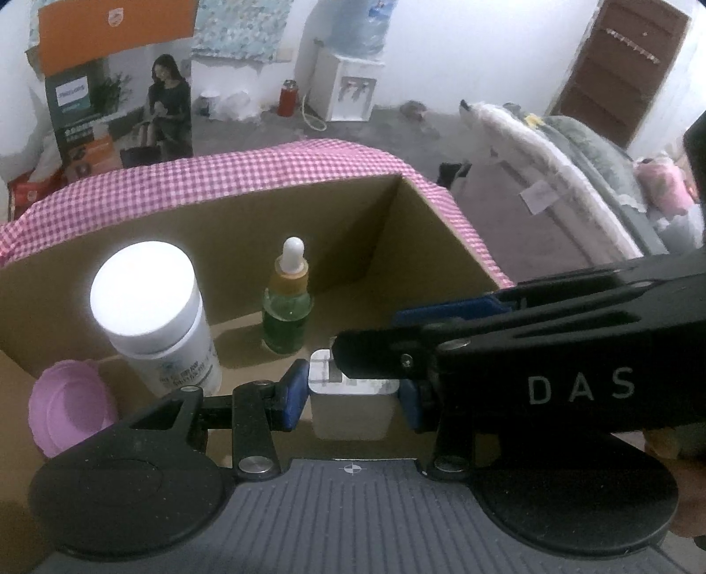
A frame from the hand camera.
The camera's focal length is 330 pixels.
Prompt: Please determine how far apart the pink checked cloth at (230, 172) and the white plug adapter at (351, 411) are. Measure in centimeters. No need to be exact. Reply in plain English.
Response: The white plug adapter at (351, 411) lies at a distance from the pink checked cloth at (230, 172) of about 28 centimeters.

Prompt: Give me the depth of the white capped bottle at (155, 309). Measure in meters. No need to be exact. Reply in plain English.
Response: The white capped bottle at (155, 309) is at a depth of 0.11 meters.

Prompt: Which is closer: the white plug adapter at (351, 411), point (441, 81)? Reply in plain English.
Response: Checking the white plug adapter at (351, 411) against point (441, 81), the one with less depth is the white plug adapter at (351, 411).

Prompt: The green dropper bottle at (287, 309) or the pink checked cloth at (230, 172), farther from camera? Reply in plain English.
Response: Given the green dropper bottle at (287, 309) and the pink checked cloth at (230, 172), the farther one from the lens is the pink checked cloth.

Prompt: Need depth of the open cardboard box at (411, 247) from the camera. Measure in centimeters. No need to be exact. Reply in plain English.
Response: The estimated depth of the open cardboard box at (411, 247) from the camera is 22 centimeters.

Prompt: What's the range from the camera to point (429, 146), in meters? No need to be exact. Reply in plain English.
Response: The estimated depth of point (429, 146) from the camera is 1.54 meters.

